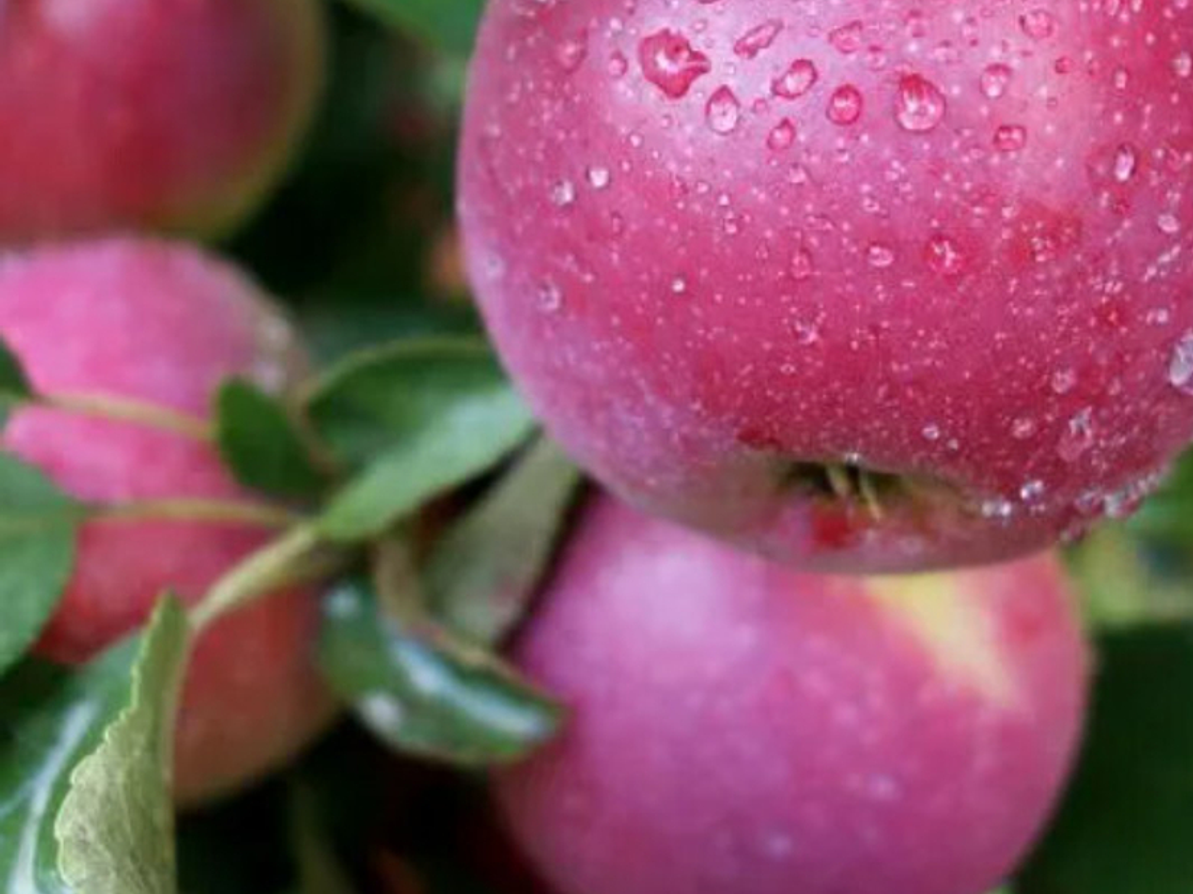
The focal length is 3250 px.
which one closer to camera, the apple stem seen at 195,512 or the pink apple seen at 894,129?
[A] the apple stem
[B] the pink apple
[B]
How far do you reckon the pink apple seen at 894,129 is from the apple stem seen at 195,512?
[A] 11.6 cm
[B] 21.9 cm
[A]
Need depth of the leaf stem seen at 130,413 from the camera.
[A] 36.0 cm
[B] 18.8 cm
[A]
how wide the apple stem seen at 195,512 is?
0.3 cm
How long does the apple stem seen at 195,512 measure from end to end?
2.3 cm
